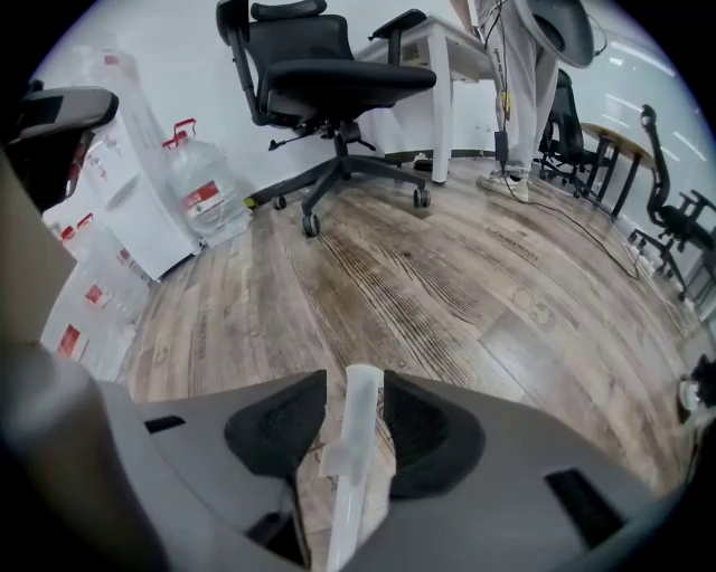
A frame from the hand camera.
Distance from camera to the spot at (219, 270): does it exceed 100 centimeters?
no
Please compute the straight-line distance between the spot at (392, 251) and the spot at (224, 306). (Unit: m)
about 0.427 meters
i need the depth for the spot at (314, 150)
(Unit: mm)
about 783 millimeters
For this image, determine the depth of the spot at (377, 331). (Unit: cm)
about 26.2 centimeters
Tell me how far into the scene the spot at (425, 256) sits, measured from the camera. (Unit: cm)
about 35.7 centimeters
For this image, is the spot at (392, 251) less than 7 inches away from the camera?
no
